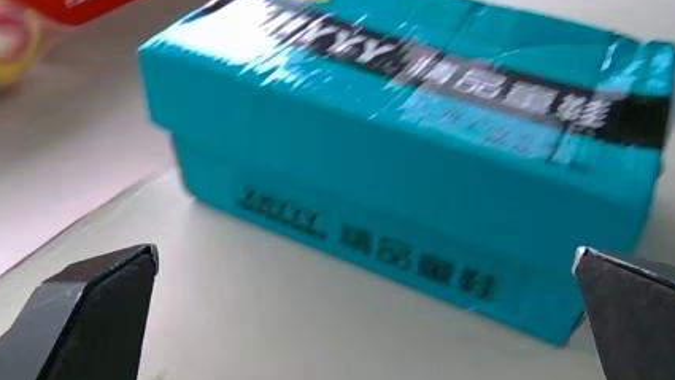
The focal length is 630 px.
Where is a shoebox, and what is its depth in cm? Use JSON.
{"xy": [437, 139], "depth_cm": 23.9}
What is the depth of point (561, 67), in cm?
27.1
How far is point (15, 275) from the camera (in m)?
0.308
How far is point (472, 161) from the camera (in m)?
0.236
